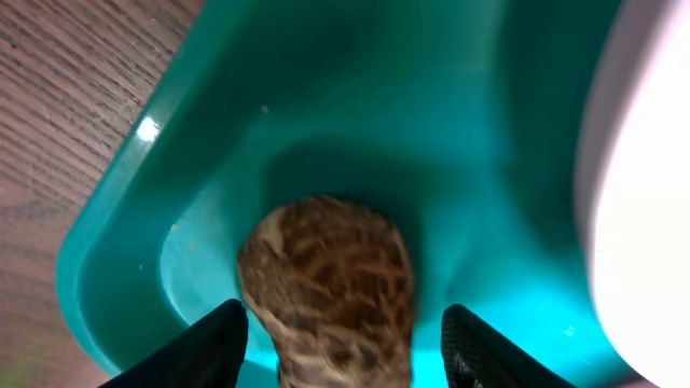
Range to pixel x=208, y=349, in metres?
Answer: about 0.070m
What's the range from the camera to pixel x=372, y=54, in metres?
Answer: about 0.066m
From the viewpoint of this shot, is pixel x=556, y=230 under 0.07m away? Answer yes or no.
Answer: no
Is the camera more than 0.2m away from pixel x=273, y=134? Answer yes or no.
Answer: no
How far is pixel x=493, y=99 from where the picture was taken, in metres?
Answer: about 0.070m
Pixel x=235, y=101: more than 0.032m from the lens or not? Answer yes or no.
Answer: yes
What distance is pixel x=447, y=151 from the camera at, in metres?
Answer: about 0.076m
